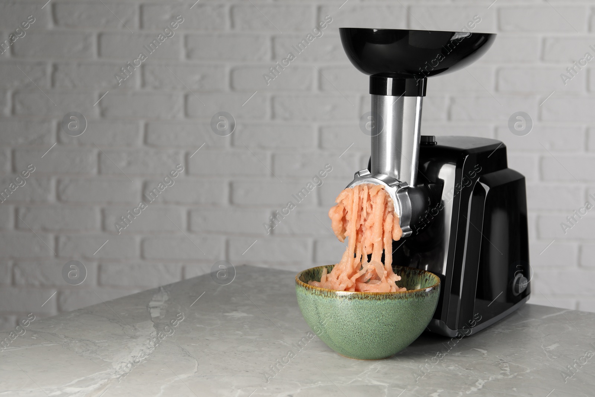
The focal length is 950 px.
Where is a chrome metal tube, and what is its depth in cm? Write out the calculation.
Location: (396, 137)
Edges: (396, 96), (398, 179)
Apparent size = √((398 - 396)² + (179 - 96)²) = 83 px
Real size ≈ 9.5 cm
Depth = focal length · real size / apparent size = 950 · 9.5 / 83 = 108.7 cm
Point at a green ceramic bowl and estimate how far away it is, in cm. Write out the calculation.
Location: (368, 313)
Edges: (303, 315), (435, 309)
Apparent size = √((435 - 303)² + (315 - 309)²) = 132 px
Real size ≈ 13.8 cm
Depth = focal length · real size / apparent size = 950 · 13.8 / 132 = 99.3 cm
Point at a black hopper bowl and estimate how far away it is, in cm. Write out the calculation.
Location: (412, 51)
Edges: (345, 51), (486, 50)
Apparent size = √((486 - 345)² + (51 - 50)²) = 141 px
Real size ≈ 15.5 cm
Depth = focal length · real size / apparent size = 950 · 15.5 / 141 = 104.4 cm
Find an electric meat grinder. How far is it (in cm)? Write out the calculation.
Location: (444, 179)
Edges: (389, 29), (491, 322)
Apparent size = √((491 - 389)² + (322 - 29)²) = 310 px
Real size ≈ 35.6 cm
Depth = focal length · real size / apparent size = 950 · 35.6 / 310 = 109.1 cm
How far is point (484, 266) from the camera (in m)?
1.124
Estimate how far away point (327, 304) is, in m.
0.985
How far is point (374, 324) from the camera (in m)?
0.978
